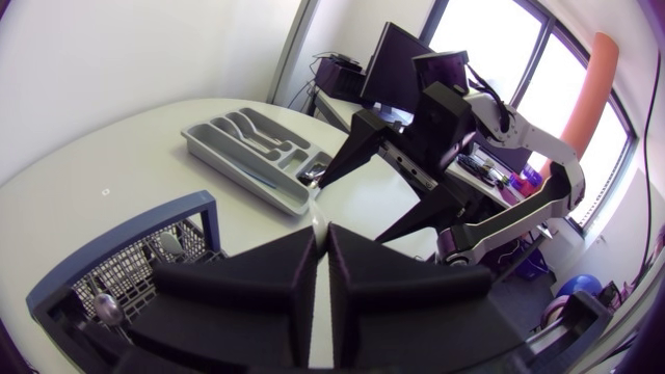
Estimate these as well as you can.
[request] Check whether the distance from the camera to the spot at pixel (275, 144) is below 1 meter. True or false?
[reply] True
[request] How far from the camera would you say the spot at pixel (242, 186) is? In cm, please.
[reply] 50.5 centimeters
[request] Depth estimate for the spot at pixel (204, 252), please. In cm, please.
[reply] 23.7 centimeters
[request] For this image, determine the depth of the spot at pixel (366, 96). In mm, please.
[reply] 1218 millimeters
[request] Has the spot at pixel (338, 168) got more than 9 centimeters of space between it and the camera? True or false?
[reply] True
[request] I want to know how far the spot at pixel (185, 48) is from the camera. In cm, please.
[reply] 63.5 centimeters
